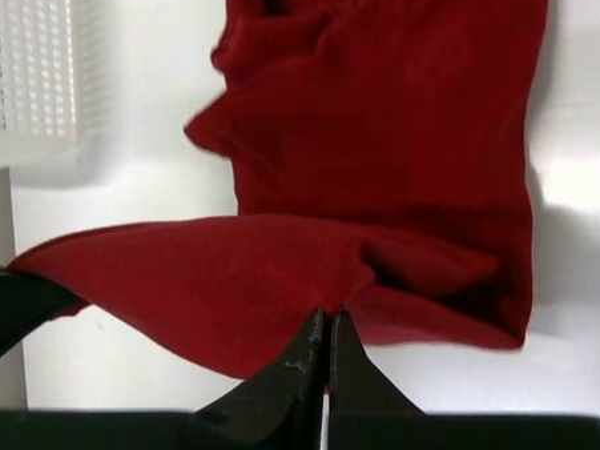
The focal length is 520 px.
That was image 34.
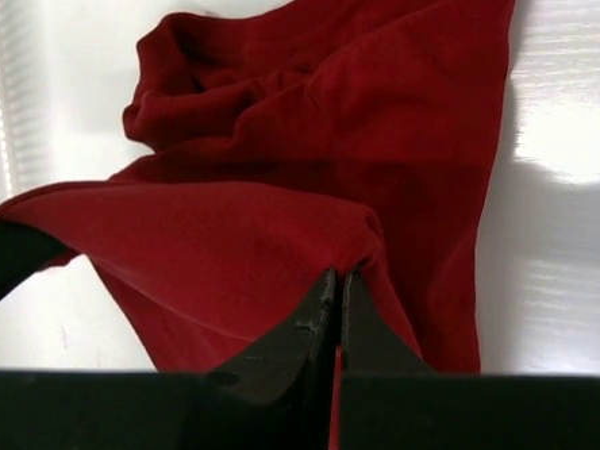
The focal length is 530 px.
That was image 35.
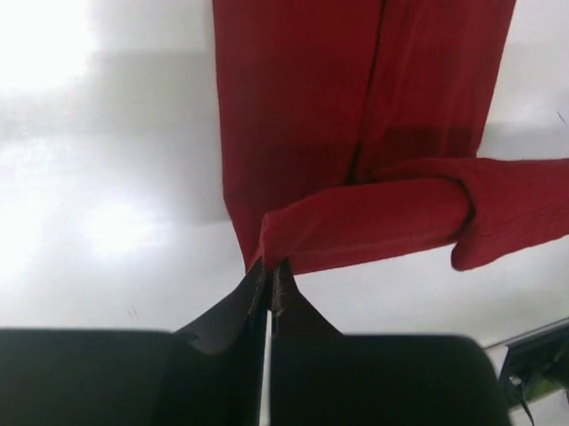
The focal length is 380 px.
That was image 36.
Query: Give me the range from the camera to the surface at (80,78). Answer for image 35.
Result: 41.1 cm
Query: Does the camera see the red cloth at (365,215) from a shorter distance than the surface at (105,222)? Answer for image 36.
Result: Yep
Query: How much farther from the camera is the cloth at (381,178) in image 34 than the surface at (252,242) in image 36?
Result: 8.8 cm
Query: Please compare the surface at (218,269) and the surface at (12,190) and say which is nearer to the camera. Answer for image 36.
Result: The surface at (12,190)
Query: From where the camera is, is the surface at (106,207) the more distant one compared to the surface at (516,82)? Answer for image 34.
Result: Yep
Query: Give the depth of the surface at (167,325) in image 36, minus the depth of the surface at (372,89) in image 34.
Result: -5.5 cm
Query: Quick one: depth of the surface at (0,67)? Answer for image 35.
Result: 48.8 cm
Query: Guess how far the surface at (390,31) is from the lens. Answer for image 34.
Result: 29.9 cm
